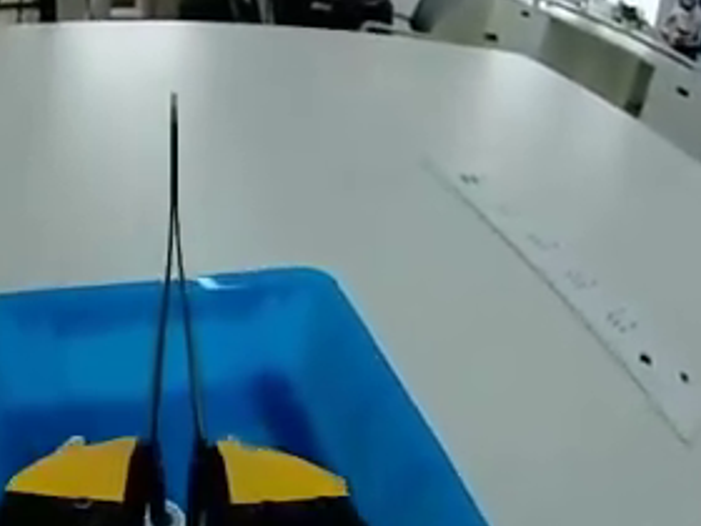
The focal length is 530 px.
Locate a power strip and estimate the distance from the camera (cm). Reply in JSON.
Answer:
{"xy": [579, 276], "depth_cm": 33.8}

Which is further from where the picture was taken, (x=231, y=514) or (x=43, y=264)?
(x=43, y=264)

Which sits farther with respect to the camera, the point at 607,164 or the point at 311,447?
the point at 607,164

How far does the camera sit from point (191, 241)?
10.58 inches

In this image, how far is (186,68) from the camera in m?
0.499

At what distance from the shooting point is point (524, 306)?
11.62 inches

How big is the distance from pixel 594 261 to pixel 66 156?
14.88 inches

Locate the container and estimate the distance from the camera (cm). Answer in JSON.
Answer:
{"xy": [281, 371], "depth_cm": 19.9}

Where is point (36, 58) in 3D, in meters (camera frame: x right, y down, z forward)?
(-0.319, -0.215, 0.451)

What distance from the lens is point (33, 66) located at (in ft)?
1.426

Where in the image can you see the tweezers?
(171, 236)

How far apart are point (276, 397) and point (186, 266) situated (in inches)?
3.55

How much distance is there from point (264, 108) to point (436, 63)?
1.281 ft

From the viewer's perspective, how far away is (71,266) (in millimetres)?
227

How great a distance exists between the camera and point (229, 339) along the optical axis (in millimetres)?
184

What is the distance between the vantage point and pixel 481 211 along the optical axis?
376 millimetres

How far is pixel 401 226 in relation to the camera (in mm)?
333

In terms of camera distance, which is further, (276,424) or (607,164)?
(607,164)

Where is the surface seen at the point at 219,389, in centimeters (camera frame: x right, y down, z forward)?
(-4.8, 4.8, 19.3)

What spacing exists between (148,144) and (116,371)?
0.739ft
